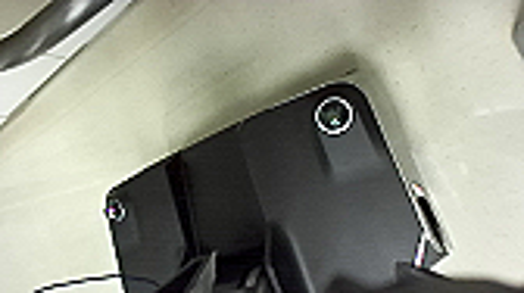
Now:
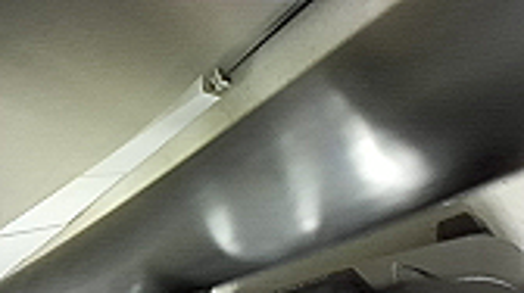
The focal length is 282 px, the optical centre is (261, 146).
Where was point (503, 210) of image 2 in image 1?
[390, 70]
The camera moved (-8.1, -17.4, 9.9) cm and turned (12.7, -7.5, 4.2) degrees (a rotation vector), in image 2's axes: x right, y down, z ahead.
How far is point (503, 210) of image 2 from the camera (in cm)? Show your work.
In image 1: (390, 70)
Lens distortion: small
With the camera's turn undone = (390, 70) rotated by (-12.7, 7.5, -4.2) degrees = (428, 121)
Disparity in y = 121 - 210 = -89 px
Pixels from centre = 121 - 146 = -25 px
Depth = (focal length · move down - pixels from centre · move ahead) / disparity = (282 · (-17.4) - (-25) · 9.9) / (-89) = (-4906.8 - (-247.5)) / (-89) = -4659.3 / (-89) = 52.4 cm
